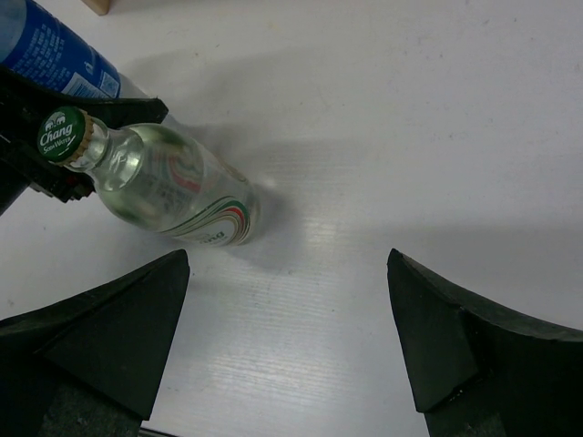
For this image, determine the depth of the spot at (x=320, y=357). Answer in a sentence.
The distance from the camera to the spot at (x=320, y=357) is 26.1 cm.
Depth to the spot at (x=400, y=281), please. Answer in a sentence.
The camera sees the spot at (x=400, y=281) at a depth of 12.9 cm.
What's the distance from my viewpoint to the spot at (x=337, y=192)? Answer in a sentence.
The range from the camera to the spot at (x=337, y=192) is 28.4 cm.
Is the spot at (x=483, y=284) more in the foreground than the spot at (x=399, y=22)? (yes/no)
Yes
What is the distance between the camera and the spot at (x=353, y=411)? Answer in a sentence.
The spot at (x=353, y=411) has a depth from the camera of 24.6 cm.
